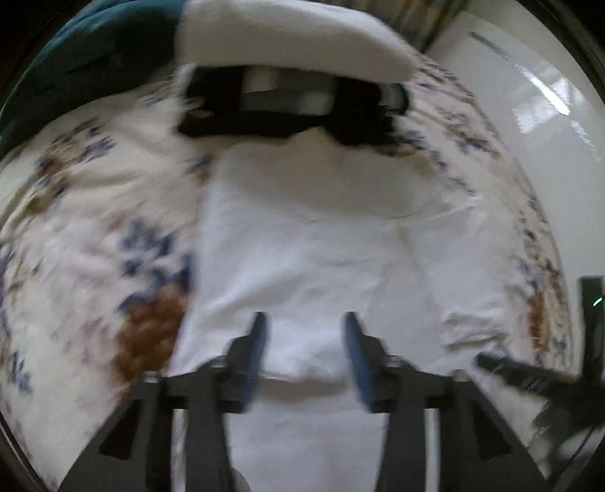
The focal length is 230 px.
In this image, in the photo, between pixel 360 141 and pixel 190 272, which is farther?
pixel 360 141

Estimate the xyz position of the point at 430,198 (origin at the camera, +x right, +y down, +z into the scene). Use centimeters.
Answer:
(21.4, -9.9, 34.0)

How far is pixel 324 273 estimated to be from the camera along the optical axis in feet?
0.816

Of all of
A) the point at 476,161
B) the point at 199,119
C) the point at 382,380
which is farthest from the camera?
the point at 476,161

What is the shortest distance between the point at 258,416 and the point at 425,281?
0.865ft

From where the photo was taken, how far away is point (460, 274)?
0.295 metres

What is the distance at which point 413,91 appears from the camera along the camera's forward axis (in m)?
0.466

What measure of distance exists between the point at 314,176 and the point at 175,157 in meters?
0.212

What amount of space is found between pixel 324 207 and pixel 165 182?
224 mm

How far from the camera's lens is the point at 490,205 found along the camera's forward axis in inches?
14.81

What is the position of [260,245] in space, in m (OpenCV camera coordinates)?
(-0.047, -0.014, 0.249)

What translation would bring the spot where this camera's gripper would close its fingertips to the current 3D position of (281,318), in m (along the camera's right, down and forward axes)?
(-0.022, 0.025, 0.093)

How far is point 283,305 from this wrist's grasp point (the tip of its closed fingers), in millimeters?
100

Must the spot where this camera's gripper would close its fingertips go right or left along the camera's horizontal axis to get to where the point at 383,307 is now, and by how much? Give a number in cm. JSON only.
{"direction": "right", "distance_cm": 9.5}

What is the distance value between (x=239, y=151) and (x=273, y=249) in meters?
0.165

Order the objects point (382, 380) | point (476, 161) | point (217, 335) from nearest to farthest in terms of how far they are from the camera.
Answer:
1. point (382, 380)
2. point (217, 335)
3. point (476, 161)

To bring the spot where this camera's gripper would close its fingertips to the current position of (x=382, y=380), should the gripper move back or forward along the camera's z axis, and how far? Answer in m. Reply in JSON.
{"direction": "back", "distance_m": 0.055}

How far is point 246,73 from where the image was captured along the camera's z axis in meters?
0.239

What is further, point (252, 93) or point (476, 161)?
point (476, 161)

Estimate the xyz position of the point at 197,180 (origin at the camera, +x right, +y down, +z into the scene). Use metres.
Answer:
(-0.143, -0.104, 0.277)

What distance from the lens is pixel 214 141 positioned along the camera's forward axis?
11.97 inches

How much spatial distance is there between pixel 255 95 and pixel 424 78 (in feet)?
2.180

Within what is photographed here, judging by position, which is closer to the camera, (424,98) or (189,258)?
(189,258)

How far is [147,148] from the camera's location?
27.7 centimetres

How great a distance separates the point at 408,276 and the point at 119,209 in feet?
1.327

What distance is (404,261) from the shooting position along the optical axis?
289mm

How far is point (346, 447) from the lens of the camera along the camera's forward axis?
0.628 feet
